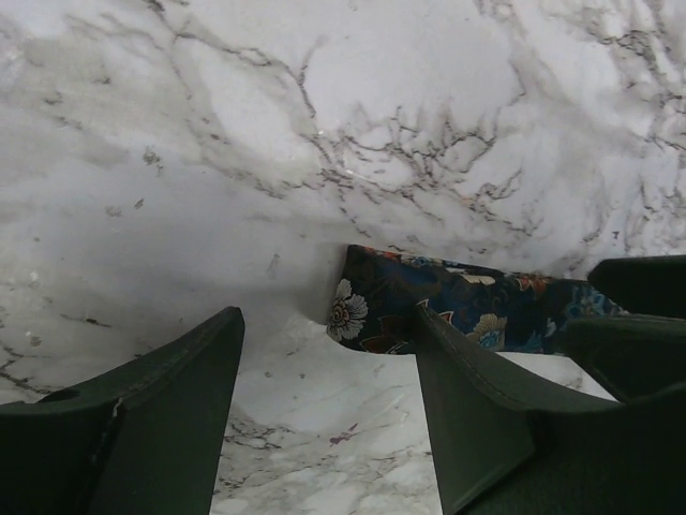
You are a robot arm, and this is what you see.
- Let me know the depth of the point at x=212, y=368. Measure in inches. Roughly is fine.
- Roughly 5 in from the viewpoint.
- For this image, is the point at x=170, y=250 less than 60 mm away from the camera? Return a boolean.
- false
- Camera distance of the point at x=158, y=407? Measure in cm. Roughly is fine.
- Around 8 cm.
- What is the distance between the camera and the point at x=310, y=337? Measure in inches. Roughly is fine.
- Roughly 7 in from the viewpoint.
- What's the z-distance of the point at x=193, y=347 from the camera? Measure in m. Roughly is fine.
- 0.11 m.
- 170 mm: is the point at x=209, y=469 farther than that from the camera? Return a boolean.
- false
